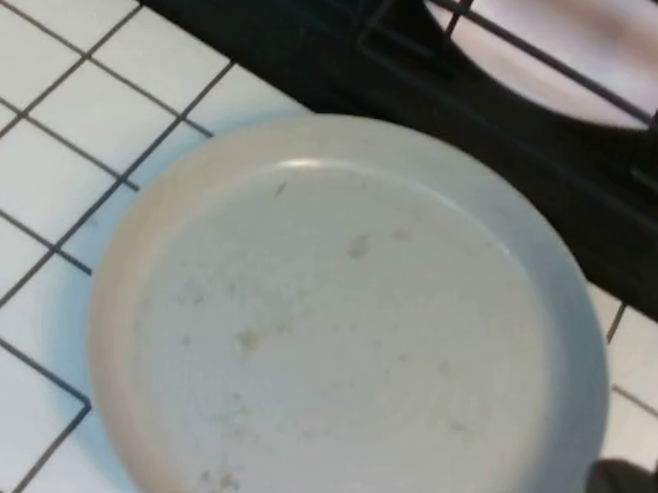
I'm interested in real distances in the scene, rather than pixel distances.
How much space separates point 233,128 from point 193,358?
0.366 feet

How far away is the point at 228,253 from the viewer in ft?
1.16

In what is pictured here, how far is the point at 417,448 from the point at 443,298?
6.6 centimetres

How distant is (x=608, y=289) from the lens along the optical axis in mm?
383

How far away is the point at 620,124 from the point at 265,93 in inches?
6.00

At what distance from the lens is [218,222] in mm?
359

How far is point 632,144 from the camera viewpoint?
1.278 feet

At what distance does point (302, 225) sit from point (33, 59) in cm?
14.0

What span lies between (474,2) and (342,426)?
0.18 metres

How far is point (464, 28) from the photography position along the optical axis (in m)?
0.38

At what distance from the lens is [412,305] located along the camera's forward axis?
361 mm

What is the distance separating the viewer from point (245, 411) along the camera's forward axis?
1.058ft

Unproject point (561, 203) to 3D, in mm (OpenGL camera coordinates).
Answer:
(97, 18, -380)

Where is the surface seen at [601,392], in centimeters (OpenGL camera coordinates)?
(10.2, -5.5, -34.1)

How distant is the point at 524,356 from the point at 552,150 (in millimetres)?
90

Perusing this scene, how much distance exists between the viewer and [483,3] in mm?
377

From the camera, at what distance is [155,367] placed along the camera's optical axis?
0.32 metres

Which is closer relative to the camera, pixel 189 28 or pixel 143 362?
pixel 143 362

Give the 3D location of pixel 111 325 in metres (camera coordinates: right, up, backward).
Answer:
(-0.079, -0.029, -0.320)

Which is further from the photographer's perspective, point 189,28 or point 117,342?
point 189,28
